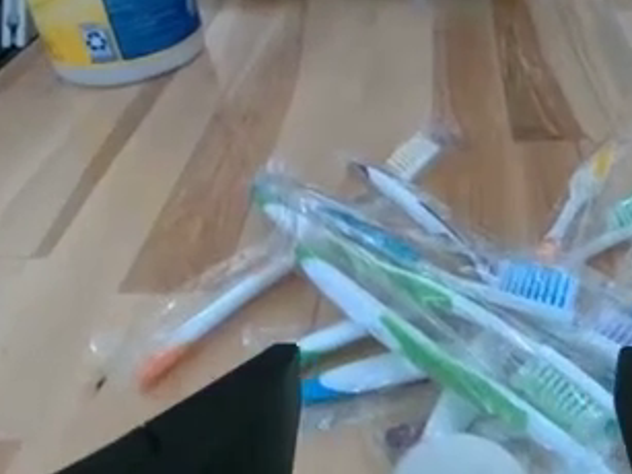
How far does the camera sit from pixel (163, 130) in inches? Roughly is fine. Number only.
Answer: 16
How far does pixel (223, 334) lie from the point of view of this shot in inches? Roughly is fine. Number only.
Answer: 10
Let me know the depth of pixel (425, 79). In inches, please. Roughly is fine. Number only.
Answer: 17
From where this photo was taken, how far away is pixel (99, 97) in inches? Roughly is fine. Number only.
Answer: 18
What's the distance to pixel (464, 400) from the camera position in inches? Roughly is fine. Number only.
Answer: 8
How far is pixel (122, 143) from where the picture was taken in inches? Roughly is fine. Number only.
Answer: 16
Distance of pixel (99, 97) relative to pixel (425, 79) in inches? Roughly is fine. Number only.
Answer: 8
